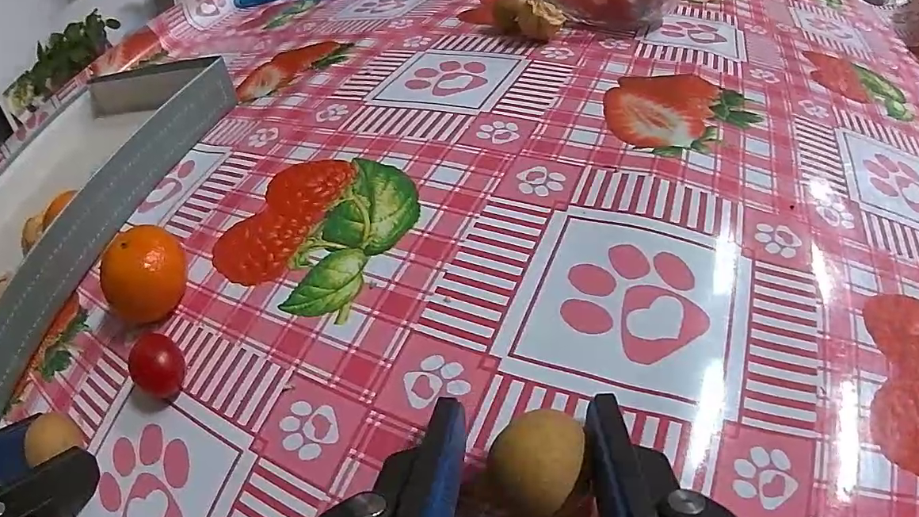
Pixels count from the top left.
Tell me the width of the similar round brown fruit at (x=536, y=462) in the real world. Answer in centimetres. That'd be about 2.6 cm.
